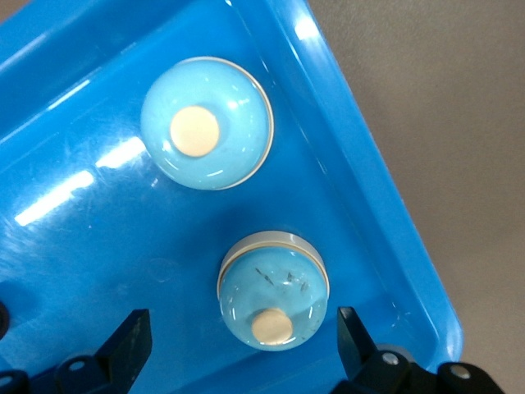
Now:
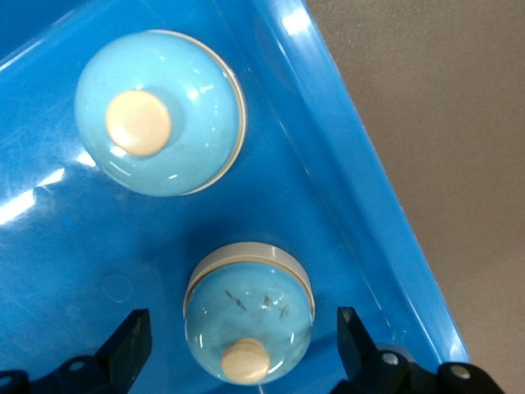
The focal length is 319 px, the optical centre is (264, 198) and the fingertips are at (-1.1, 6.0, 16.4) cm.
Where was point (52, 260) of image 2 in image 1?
[107, 244]
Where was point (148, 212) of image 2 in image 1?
[190, 204]
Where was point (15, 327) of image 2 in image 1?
[75, 301]
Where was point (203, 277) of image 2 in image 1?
[234, 259]
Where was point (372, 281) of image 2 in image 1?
[379, 266]
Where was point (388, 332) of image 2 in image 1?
[393, 313]
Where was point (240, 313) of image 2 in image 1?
[268, 286]
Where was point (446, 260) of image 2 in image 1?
[444, 249]
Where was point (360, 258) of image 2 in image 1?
[368, 245]
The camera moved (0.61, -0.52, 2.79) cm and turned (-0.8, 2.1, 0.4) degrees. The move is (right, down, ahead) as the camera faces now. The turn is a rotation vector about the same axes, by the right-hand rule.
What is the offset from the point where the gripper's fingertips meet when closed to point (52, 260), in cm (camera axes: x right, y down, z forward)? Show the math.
Same point in image 1: (107, 244)
Lens distortion: small
With the camera's turn undone = (107, 244) rotated by (0.8, -2.1, -0.4) degrees = (93, 241)
Parallax in x = 93 - 52 = 41 px
Pixels from centre = 93 - 264 = -171 px
Depth = (focal length * move right - pixels from centre * move ahead) / parallax = (319 * 0.61 - (-171) * 2.79) / 41 = (194.59 - (-477.09)) / 41 = 671.68 / 41 = 16.4 cm
Right of the camera ~ -11.1 cm
Down from the camera ~ 3.2 cm
Offset = (right, down, depth) - fingertips = (-11.1, 3.2, 16.4) - (-1.1, 6.0, 16.4) = (-10.0, -2.8, 0.0) cm
If I closed now, would that point be between the fingertips? no
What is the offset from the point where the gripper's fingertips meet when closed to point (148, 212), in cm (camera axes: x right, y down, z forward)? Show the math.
Same point in image 1: (190, 204)
Lens distortion: small
With the camera's turn undone = (190, 204) rotated by (0.8, -2.1, -0.4) degrees = (178, 200)
Parallax in x = 178 - 148 = 30 px
Pixels from centre = 178 - 264 = -86 px
Depth = (focal length * move right - pixels from centre * move ahead) / parallax = (319 * 0.61 - (-86) * 2.79) / 30 = (194.59 - (-239.94)) / 30 = 434.53 / 30 = 14.5 cm
Right of the camera = (x - centre x) * depth / focal length = (148 - 264) * 14.5 / 319 = -5.3 cm
Down from the camera = (y - centre y) * depth / focal length = (212 - 198) * 14.5 / 319 = 0.6 cm
Offset = (right, down, depth) - fingertips = (-5.3, 0.6, 14.5) - (-1.1, 6.0, 16.4) = (-4.2, -5.4, -1.9) cm
If I closed now, would that point be between the fingertips? no
